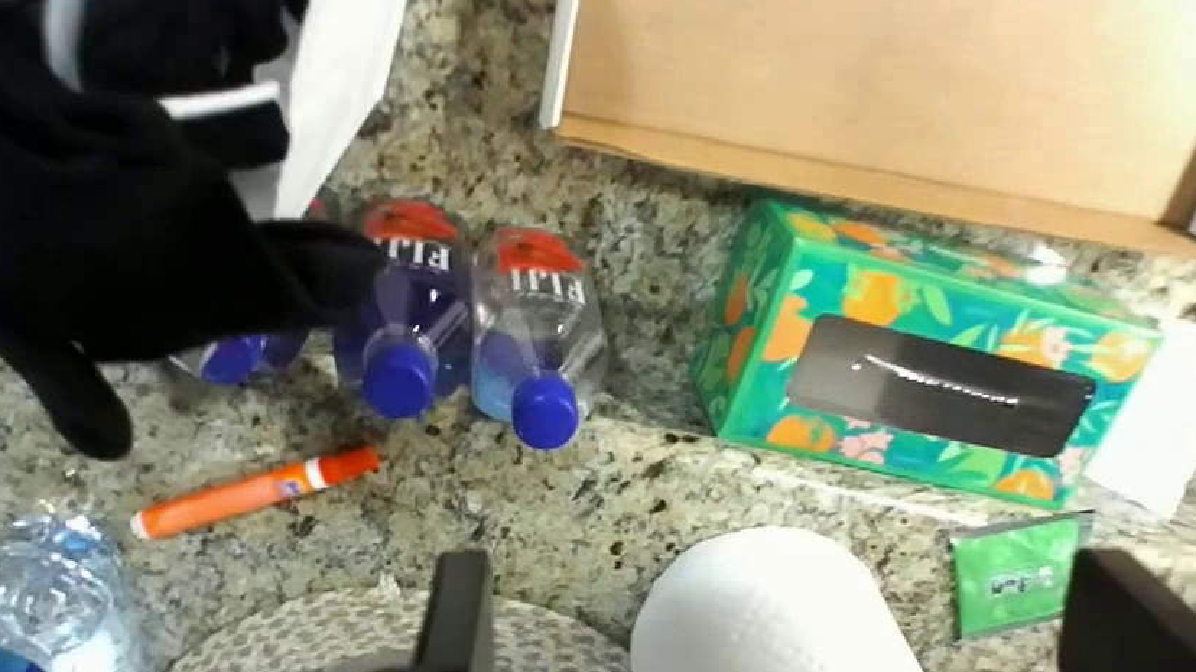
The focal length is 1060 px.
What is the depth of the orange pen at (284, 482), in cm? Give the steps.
True size ≈ 13.0 cm
Edges: (133, 529), (377, 455)
Apparent size = √((377 − 133)² + (529 − 455)²) = 255 px
Distance from the camera = focal length × true size / apparent size = 1060 × 13.0 / 255 = 54.0 cm
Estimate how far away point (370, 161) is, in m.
0.582
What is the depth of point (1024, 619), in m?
0.647
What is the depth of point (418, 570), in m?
0.590
